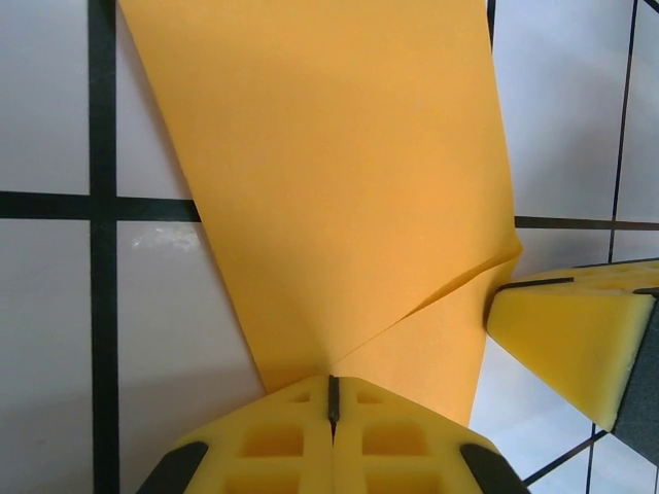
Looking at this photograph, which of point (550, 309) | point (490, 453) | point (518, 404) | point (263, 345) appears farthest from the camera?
point (518, 404)

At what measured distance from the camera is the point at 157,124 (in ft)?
0.23

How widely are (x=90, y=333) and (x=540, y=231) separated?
0.460 ft

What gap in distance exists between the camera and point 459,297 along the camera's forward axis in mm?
120

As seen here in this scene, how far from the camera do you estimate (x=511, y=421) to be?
5.74 inches

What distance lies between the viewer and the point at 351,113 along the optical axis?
0.09 meters

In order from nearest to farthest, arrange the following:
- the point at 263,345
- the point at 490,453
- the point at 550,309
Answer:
the point at 490,453 < the point at 263,345 < the point at 550,309

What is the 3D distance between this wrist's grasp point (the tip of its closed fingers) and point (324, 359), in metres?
0.009

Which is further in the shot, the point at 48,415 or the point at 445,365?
the point at 445,365

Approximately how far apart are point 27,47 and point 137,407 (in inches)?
2.36

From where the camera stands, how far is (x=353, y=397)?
8.1 centimetres

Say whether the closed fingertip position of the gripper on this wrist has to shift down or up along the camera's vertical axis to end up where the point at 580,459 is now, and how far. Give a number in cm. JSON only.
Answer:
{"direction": "down", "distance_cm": 6.1}

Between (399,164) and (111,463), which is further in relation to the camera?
(399,164)

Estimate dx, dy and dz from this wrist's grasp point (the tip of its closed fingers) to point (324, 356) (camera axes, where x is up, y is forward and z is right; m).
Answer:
(0.009, 0.001, -0.002)

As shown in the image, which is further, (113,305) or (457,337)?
(457,337)

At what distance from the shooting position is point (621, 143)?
0.18 meters

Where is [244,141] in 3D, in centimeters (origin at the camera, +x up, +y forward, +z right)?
(2.1, 7.9, -1.6)

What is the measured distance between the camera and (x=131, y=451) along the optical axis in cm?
7.2

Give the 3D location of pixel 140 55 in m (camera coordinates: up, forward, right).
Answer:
(0.032, 0.067, -0.031)

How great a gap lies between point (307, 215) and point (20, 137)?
51 mm

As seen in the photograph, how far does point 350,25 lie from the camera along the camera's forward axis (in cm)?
9.0

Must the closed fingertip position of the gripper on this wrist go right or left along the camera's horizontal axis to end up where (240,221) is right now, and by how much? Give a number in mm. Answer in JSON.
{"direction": "left", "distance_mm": 18}

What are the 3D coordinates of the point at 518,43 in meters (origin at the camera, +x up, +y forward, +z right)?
(0.065, 0.127, 0.060)

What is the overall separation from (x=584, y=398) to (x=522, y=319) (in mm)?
24

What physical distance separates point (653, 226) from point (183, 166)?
0.24m

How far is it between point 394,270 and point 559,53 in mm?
104

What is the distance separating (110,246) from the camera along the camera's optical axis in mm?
67
